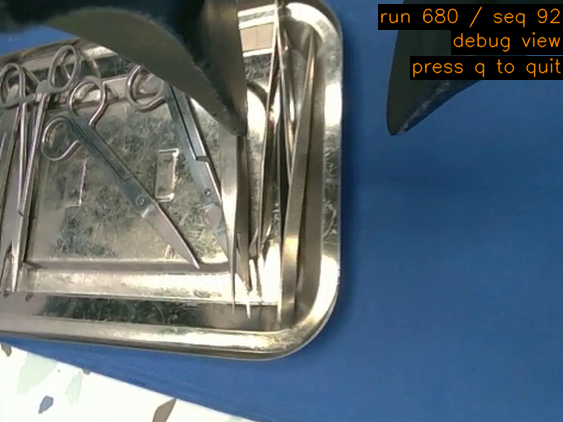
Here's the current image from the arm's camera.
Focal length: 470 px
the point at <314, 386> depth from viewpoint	188mm
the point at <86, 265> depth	243mm
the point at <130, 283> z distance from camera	230mm
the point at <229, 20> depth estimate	107mm
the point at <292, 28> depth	218mm
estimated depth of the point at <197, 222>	220mm
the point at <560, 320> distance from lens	158mm
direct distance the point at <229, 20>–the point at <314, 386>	143mm
